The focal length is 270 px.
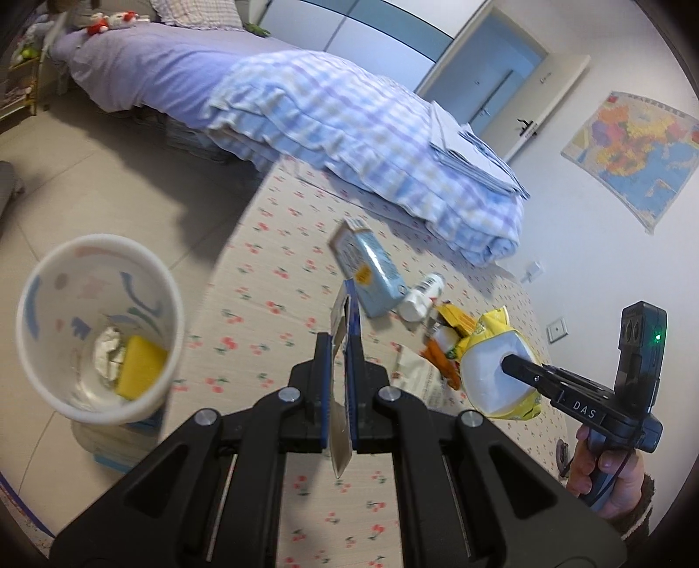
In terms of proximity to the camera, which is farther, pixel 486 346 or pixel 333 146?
pixel 333 146

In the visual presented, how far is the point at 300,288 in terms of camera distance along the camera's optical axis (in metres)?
0.29

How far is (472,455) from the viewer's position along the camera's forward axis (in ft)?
0.16

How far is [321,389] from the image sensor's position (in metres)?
0.08

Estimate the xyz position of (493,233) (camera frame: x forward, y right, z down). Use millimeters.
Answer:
(453, 296, -79)

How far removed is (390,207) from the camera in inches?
19.20

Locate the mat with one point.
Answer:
[271, 306]

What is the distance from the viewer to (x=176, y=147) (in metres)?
0.75

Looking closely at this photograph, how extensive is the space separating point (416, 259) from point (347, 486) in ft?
1.22

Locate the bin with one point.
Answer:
[39, 280]

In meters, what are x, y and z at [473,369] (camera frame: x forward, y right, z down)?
(0.219, 0.126, 0.089)

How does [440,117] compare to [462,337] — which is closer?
[462,337]

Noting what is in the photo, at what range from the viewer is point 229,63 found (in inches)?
18.04

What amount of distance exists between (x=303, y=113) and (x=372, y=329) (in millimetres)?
385

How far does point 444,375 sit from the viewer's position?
30.4 cm

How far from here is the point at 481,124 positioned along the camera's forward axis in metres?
3.11

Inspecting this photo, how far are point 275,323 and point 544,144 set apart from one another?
7.220 feet

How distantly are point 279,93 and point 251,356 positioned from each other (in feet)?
1.39

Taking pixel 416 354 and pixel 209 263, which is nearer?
pixel 416 354
